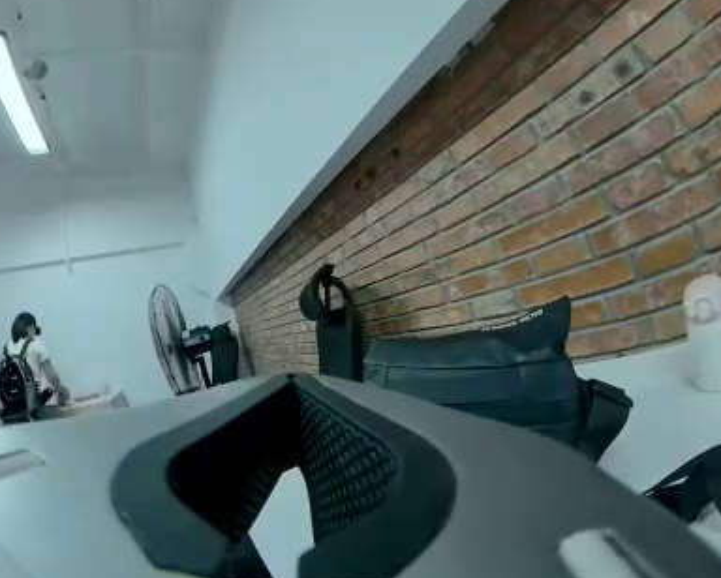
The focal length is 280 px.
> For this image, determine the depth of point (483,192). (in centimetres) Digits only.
58.9
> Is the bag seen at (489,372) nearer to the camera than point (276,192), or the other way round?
bag seen at (489,372)
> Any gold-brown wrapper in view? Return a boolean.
false
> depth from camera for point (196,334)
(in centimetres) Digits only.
140.0
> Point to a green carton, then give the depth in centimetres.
no green carton in view
